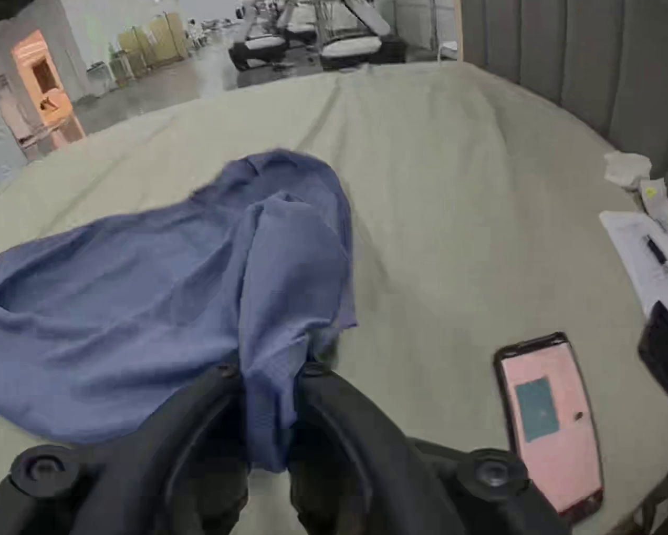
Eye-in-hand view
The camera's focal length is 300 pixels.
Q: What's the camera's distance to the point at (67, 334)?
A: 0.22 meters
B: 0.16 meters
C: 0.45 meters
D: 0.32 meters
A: A
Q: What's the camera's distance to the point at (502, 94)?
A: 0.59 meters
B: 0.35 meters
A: A
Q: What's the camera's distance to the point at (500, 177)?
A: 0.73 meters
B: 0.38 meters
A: B
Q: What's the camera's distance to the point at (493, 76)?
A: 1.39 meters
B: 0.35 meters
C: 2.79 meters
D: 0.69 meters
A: D
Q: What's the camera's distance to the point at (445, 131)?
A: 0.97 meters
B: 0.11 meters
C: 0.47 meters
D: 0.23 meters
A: C
